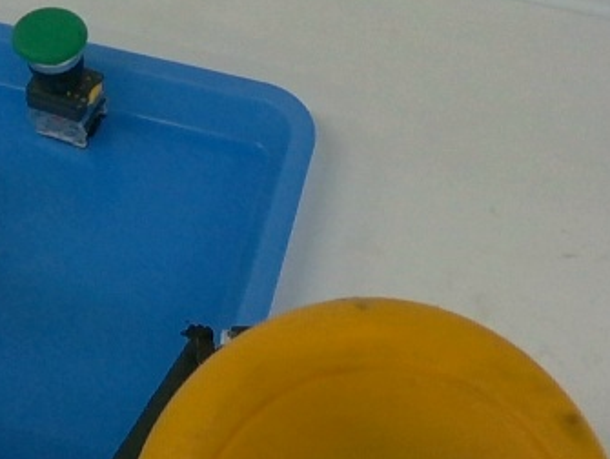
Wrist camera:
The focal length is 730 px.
From the lens, the surface at (321, 341) is about 6.8 centimetres away.
From the lens, the surface at (554, 33) is about 50.7 centimetres away.
From the lens, the surface at (197, 226) is about 39.1 centimetres away.
From the lens, the surface at (439, 130) is about 44.9 centimetres away.
From the lens, the surface at (425, 42) is about 49.0 centimetres away.
